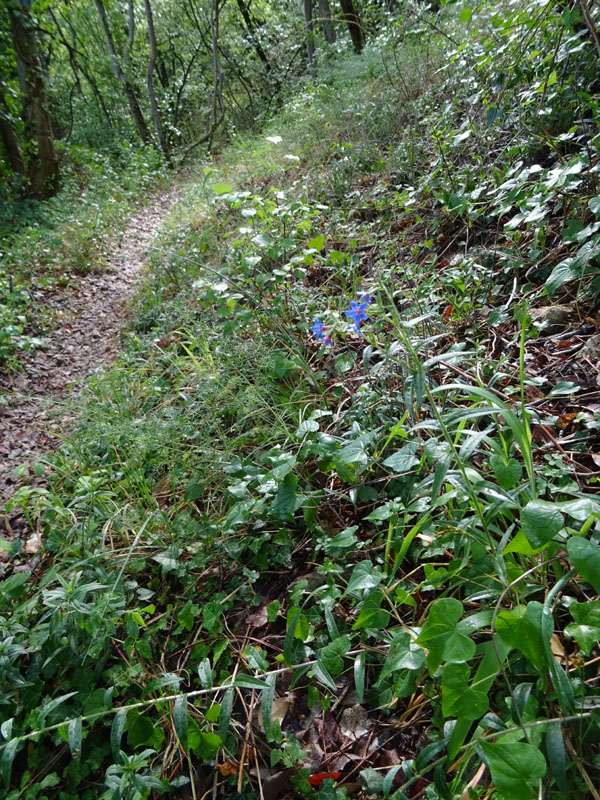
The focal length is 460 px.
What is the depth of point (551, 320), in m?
2.080
